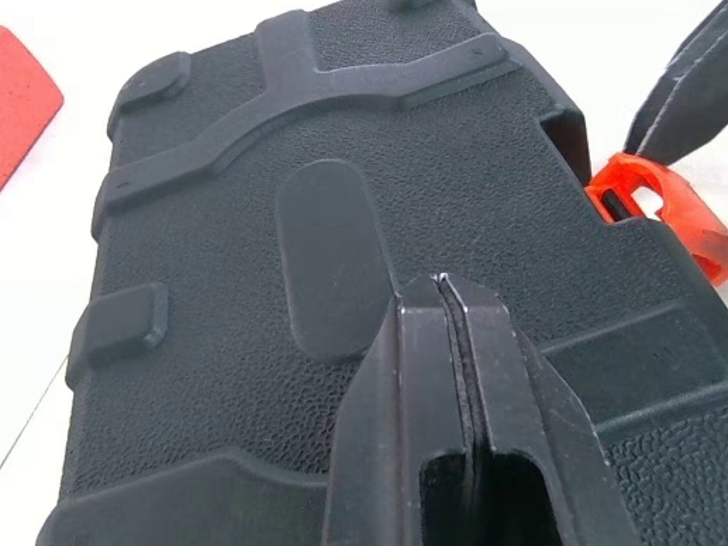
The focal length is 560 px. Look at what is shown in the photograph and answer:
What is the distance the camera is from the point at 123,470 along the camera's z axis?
0.379 feet

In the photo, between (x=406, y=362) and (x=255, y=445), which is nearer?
(x=406, y=362)

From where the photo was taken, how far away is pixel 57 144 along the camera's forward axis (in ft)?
0.984

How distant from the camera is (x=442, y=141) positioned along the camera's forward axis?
143mm

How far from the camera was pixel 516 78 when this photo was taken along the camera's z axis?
15.0cm

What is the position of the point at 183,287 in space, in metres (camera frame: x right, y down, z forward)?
(-0.044, 0.004, 0.137)

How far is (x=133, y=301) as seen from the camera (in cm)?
13.6

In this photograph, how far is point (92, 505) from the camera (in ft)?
0.350

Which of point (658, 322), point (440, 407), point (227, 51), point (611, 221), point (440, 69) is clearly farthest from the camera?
point (227, 51)

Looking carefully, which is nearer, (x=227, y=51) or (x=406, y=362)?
(x=406, y=362)

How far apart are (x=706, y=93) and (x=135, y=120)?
0.169m

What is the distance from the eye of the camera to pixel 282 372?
0.118 m

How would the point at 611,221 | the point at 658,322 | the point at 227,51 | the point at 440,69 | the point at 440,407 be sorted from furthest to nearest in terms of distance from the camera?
the point at 227,51 → the point at 440,69 → the point at 611,221 → the point at 658,322 → the point at 440,407

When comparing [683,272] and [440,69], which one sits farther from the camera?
[440,69]

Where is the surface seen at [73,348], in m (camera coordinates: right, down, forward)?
(-0.068, 0.018, 0.134)

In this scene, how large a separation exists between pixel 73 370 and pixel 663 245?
13.4 centimetres

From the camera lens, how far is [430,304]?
74 mm

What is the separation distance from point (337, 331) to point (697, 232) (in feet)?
0.285

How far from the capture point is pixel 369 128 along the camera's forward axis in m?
0.153

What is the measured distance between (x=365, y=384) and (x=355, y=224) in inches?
2.86

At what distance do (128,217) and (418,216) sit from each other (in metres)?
0.081

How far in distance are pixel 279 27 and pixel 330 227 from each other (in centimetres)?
9.4

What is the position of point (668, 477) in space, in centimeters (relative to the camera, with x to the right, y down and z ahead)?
(5.1, 3.4, 9.0)
